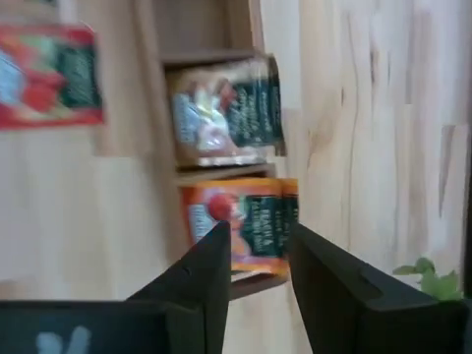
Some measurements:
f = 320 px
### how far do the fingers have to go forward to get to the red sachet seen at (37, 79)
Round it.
Something like 12 cm.

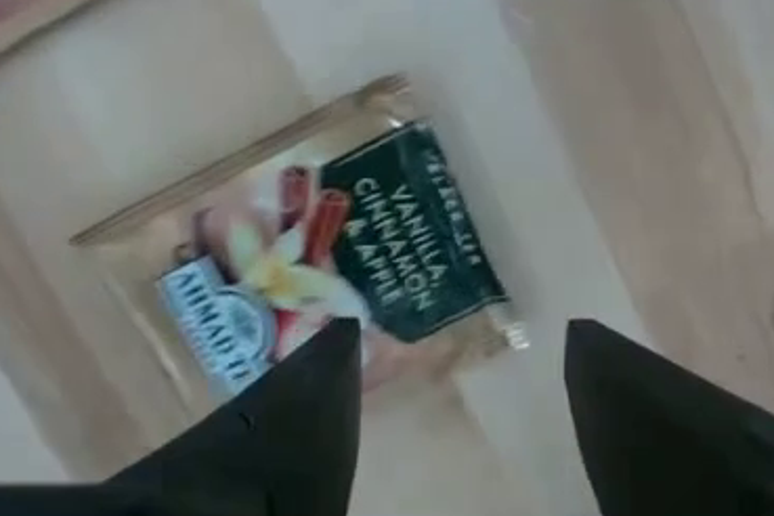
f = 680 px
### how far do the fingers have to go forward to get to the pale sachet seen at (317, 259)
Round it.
Something like 4 cm.

